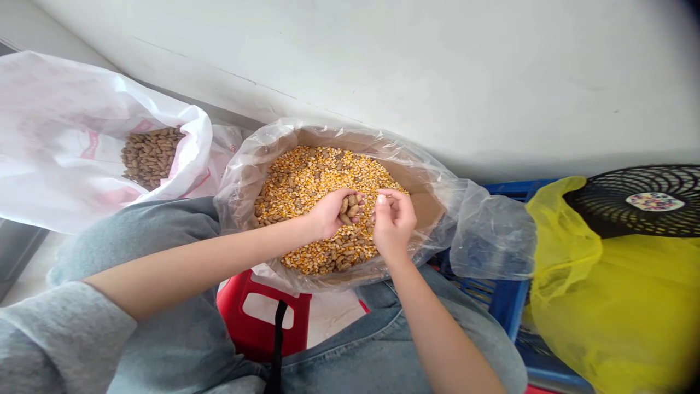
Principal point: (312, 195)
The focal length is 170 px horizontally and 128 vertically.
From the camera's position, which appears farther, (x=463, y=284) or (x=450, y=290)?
(x=463, y=284)

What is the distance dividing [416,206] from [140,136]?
893 mm

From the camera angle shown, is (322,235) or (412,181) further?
(412,181)

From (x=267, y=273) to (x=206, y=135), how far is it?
0.406m

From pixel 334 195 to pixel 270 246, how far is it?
0.117m

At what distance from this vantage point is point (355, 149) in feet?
1.549

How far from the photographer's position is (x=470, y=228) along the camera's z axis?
340mm

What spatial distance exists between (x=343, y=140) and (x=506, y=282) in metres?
0.497

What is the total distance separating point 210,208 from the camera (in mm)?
351

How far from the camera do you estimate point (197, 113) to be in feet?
1.133

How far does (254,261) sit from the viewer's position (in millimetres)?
176

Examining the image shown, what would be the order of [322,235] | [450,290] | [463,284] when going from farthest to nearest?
[463,284] > [450,290] > [322,235]

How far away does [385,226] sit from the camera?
223 mm

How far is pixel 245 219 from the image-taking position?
1.162ft

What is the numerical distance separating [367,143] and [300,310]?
26.17 inches

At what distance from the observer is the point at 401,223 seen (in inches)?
8.79

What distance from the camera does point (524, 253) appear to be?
306mm

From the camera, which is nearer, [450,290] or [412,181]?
[450,290]

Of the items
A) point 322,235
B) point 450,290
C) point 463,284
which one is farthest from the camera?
point 463,284

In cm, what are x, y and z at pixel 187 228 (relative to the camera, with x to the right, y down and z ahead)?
(-15.7, 5.5, 21.7)

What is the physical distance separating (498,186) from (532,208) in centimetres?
14.3

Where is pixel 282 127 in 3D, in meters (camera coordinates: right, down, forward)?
(-0.063, -0.189, 0.361)

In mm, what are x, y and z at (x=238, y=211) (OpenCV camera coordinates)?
(-148, 42, 344)
